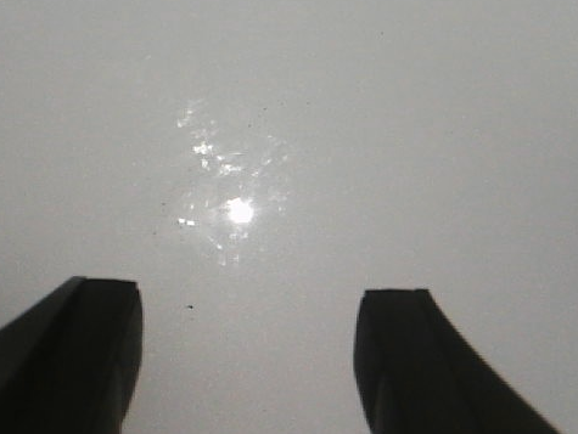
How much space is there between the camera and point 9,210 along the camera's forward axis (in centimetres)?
36.1

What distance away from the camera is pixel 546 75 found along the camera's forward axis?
0.428m

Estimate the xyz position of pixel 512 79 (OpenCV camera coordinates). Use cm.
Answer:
(15.7, -9.7, 42.6)

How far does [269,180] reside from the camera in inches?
14.84

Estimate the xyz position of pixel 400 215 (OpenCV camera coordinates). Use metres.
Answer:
(0.068, -0.001, 0.367)

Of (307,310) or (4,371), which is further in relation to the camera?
(307,310)

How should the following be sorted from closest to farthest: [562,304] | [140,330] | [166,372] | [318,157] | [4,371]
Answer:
[4,371]
[140,330]
[166,372]
[562,304]
[318,157]

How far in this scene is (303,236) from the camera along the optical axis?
358mm

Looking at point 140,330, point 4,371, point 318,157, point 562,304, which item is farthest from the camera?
point 318,157

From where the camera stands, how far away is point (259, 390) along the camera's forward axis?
1.024 ft

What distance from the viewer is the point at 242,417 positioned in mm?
305

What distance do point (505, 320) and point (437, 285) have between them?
0.039 meters

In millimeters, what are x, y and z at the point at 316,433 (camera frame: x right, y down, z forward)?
(14, 107, 303)

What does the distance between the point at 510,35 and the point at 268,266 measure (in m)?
0.260

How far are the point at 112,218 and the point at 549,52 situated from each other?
1.078 feet

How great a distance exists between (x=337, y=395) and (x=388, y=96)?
208 mm

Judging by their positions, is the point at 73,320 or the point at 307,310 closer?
the point at 73,320

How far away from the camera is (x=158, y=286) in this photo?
13.33 inches

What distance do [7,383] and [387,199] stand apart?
1.023 feet

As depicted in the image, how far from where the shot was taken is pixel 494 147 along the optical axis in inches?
15.55

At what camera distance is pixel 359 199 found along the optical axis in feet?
1.219

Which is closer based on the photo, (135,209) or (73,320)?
(73,320)

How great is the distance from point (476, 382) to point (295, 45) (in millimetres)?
381
